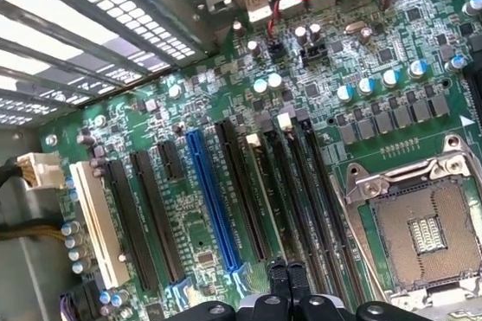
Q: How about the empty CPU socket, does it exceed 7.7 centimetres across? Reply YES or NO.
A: NO
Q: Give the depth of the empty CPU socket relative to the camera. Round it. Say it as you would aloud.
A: nineteen centimetres
